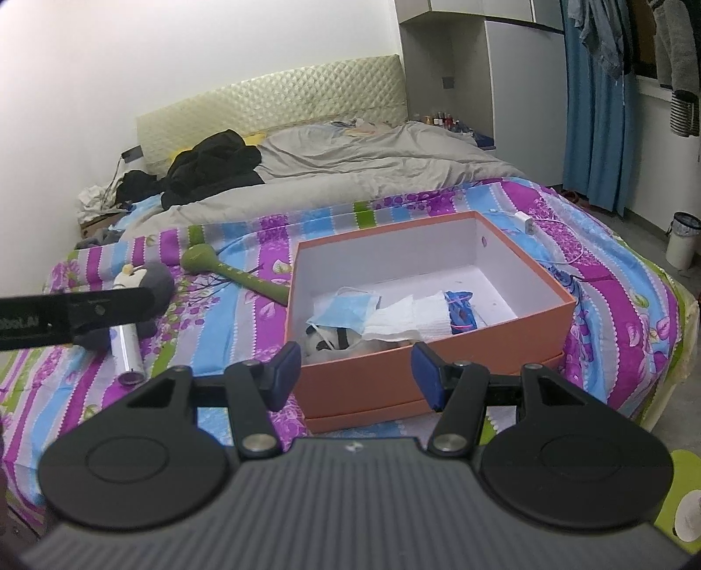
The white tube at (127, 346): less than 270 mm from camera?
no

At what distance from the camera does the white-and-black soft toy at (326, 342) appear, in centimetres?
43.1 cm

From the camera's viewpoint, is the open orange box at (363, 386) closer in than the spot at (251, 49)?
yes

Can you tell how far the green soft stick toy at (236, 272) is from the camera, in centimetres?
69.4 cm

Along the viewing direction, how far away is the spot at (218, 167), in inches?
44.7 in

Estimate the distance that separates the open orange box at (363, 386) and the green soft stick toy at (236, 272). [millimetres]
473 mm

